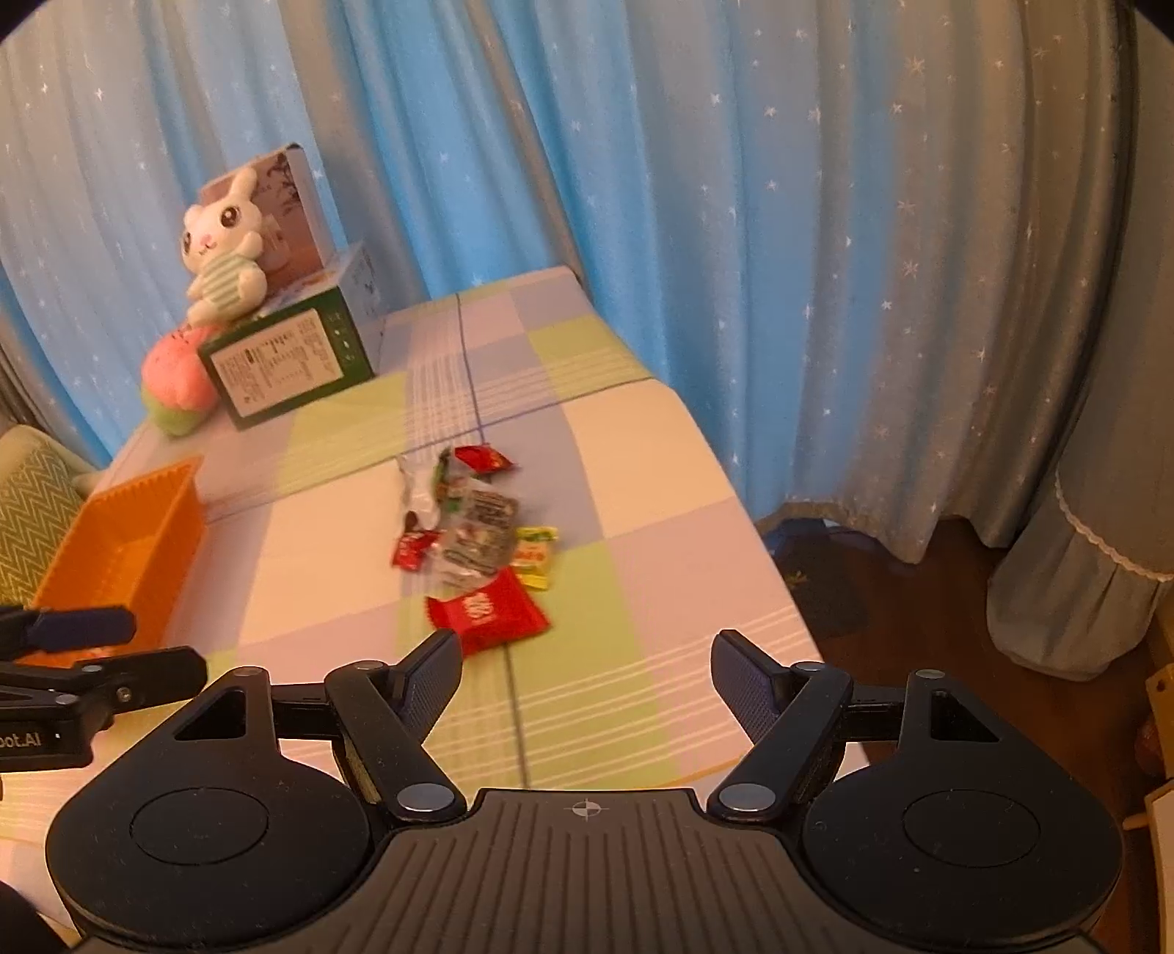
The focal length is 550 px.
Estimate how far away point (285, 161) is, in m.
0.53
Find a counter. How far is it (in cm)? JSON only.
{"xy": [661, 470], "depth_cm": 41.6}
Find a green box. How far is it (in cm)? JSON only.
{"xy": [290, 364], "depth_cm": 57.6}
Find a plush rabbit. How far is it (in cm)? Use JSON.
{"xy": [221, 246], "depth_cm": 49.7}
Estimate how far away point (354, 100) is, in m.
0.59
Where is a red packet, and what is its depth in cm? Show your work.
Position in the image: (489, 613)
Opposite edges: (477, 589), (499, 645)
Size in pixels = √((499 - 477)² + (645 - 589)²) = 60 px
Actual size ≈ 3.7 cm
Depth = focal length · actual size / size in pixels = 550 · 3.7 / 60 = 33.9 cm
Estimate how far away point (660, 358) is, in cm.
100.3
